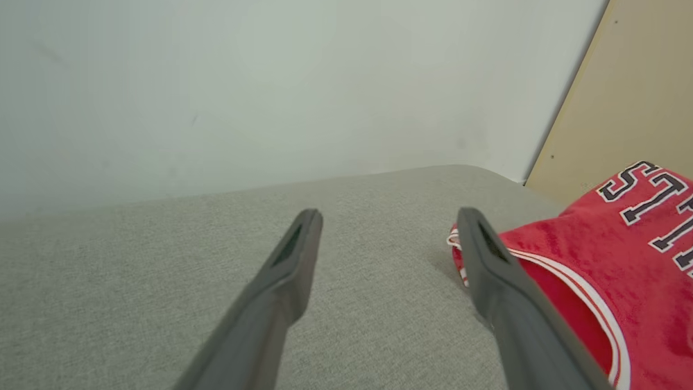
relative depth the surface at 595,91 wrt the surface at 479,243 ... 39.0 inches.
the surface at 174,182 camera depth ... 23.8 inches.
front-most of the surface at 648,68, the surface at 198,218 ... The surface at 198,218.
